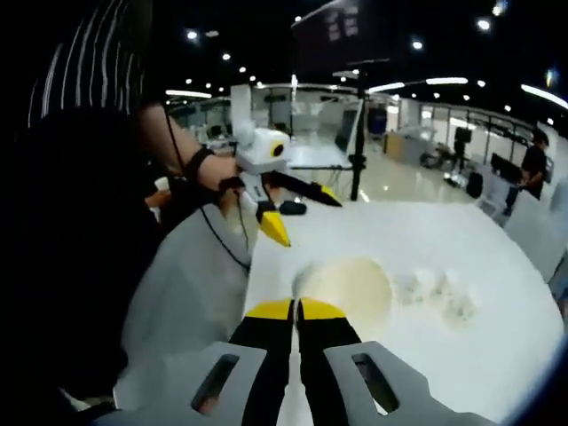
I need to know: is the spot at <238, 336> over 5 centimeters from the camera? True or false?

true

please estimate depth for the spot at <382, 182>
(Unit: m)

about 3.358 meters

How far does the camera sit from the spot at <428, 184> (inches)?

about 134.9 inches

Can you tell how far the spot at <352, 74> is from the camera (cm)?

about 421.2 centimeters

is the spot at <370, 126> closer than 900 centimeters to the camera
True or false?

true

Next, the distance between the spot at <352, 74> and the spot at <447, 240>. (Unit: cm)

about 577.2 centimeters

